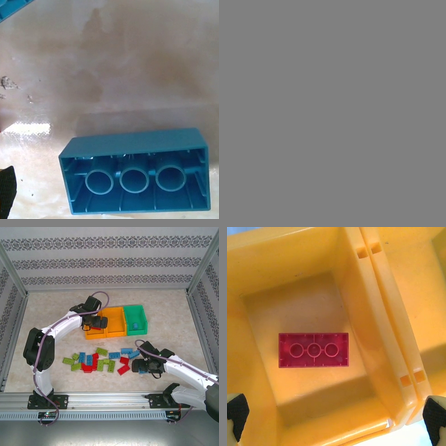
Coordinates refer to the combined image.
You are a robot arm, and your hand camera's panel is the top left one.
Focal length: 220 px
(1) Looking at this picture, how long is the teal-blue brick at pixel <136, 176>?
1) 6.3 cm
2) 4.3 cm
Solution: 1
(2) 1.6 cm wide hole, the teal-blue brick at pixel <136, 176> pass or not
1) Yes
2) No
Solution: 2
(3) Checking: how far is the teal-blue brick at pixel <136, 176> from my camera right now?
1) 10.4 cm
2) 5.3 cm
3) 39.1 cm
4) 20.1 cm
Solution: 1
